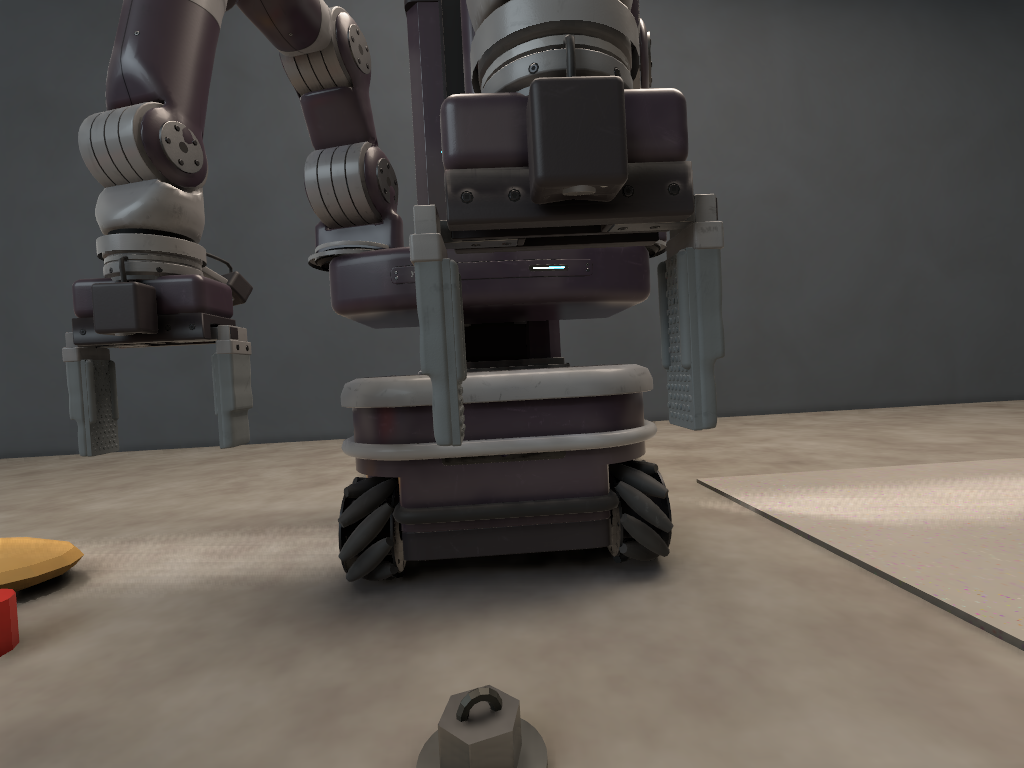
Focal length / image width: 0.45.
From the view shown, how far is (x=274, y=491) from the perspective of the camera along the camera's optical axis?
110.1cm

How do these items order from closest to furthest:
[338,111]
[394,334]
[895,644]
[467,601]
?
1. [895,644]
2. [467,601]
3. [338,111]
4. [394,334]

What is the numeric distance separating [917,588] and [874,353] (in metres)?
2.097

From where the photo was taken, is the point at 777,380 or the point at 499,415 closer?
the point at 499,415

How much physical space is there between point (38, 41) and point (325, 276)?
1.464m

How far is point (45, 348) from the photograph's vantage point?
196.9 centimetres

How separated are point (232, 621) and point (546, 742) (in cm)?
36.3

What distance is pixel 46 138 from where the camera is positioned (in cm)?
195.3

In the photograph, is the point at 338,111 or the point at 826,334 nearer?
the point at 338,111

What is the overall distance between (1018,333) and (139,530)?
128.99 inches

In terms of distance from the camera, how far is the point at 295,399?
6.642ft

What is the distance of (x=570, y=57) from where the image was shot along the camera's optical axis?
0.168m

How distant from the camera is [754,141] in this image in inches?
82.85

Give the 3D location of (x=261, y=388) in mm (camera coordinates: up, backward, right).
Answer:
(-19, -2016, -1048)

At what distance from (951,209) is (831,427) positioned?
1.374m

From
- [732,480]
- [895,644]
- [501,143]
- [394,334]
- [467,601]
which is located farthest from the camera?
[394,334]

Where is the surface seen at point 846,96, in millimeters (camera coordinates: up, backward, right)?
(1266, -2122, 1472)

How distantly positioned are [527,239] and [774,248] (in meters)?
2.281

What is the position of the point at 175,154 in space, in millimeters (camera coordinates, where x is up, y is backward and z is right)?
(174, -366, -256)

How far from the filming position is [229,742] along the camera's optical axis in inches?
12.97

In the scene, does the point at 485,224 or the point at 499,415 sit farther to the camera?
the point at 499,415

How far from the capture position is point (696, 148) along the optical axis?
2092mm

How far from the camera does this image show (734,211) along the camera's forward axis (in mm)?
2106
